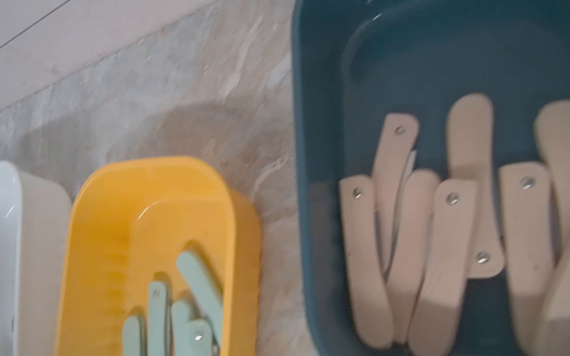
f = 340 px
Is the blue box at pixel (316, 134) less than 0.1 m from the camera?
No.
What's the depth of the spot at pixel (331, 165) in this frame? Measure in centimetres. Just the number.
22.5
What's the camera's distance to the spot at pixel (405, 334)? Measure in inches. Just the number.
7.9
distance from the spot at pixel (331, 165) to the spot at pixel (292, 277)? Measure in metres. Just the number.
0.085
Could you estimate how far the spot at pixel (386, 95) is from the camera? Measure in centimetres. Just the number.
24.6
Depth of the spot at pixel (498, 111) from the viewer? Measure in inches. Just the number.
8.6
